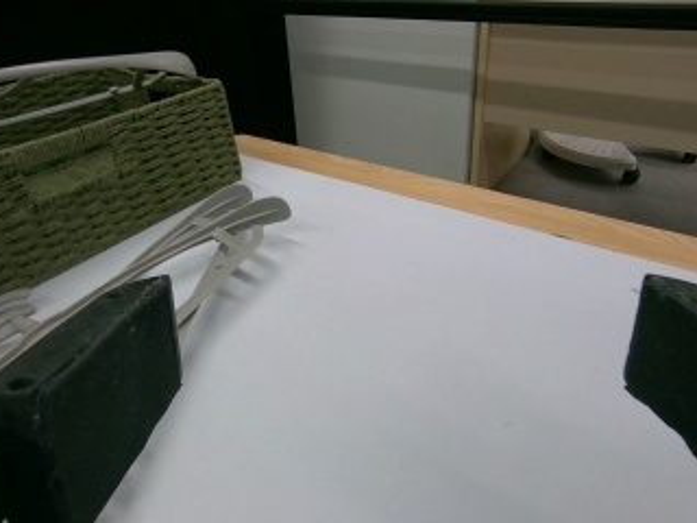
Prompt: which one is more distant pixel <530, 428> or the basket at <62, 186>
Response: The basket at <62, 186>.

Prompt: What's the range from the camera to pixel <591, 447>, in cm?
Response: Roughly 26 centimeters.

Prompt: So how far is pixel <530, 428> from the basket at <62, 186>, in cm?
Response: Roughly 44 centimeters.

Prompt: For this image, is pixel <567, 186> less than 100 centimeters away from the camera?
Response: No.

